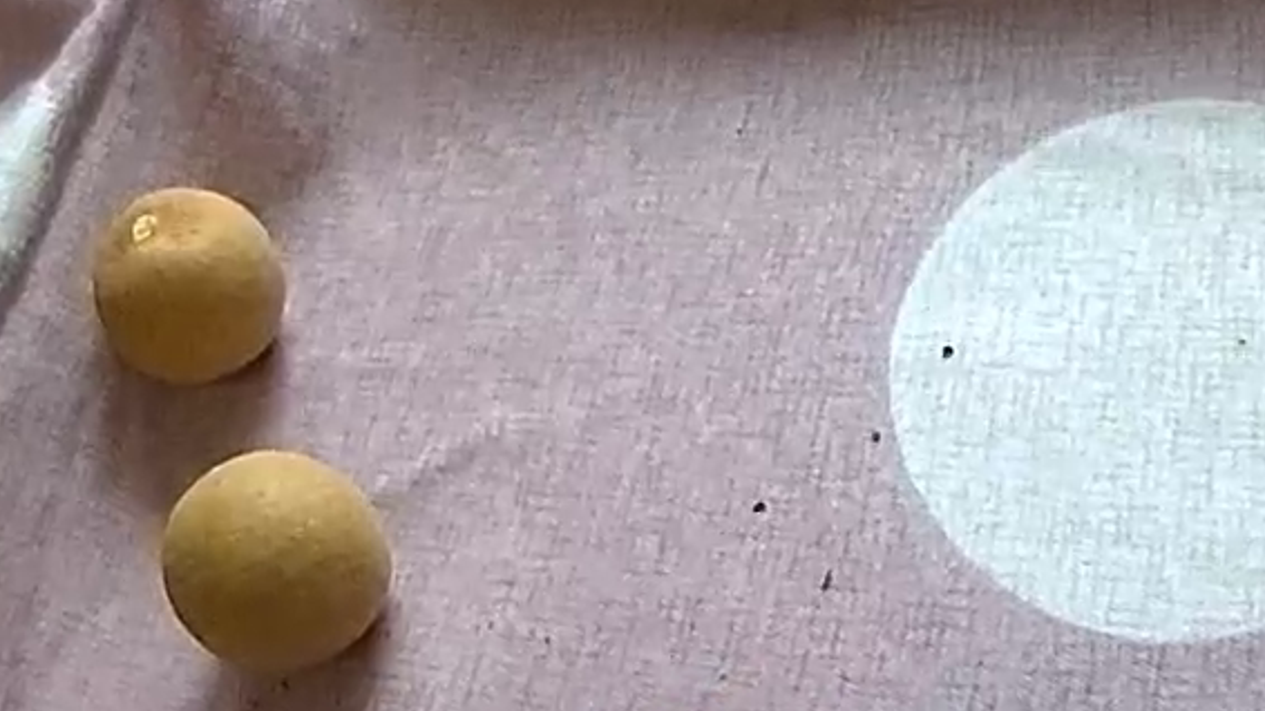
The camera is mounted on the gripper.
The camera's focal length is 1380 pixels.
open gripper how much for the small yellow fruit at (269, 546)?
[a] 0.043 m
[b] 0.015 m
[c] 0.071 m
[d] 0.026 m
d
